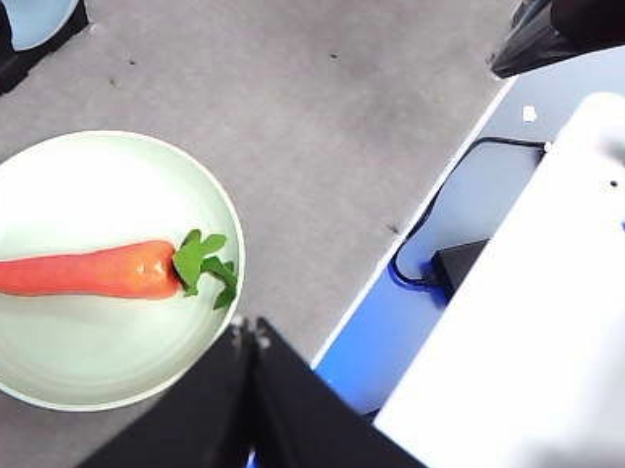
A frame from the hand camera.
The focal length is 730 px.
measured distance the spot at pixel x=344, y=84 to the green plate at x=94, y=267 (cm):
25.6
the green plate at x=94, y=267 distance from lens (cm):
46.3
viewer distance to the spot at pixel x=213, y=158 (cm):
55.3
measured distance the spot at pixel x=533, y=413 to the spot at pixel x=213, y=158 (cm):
28.3
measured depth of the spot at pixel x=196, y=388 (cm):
10.1
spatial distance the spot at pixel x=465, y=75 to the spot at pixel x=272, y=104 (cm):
16.4
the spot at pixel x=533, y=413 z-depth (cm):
49.9
